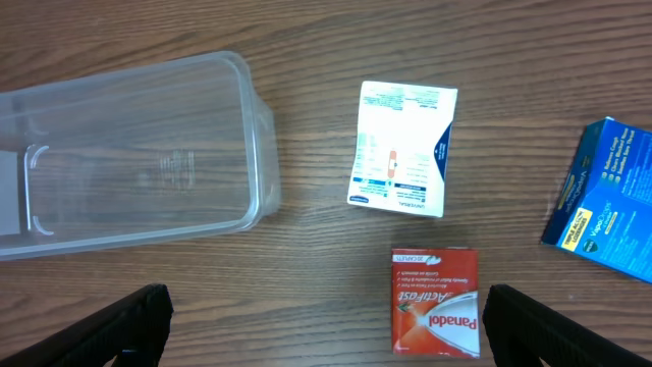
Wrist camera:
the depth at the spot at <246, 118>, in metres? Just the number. 0.241
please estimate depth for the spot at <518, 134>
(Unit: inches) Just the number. 11.8
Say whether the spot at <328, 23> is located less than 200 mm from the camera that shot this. nope
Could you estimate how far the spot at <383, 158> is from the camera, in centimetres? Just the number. 27.8
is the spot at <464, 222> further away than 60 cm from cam nope
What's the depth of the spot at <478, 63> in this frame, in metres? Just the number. 0.309
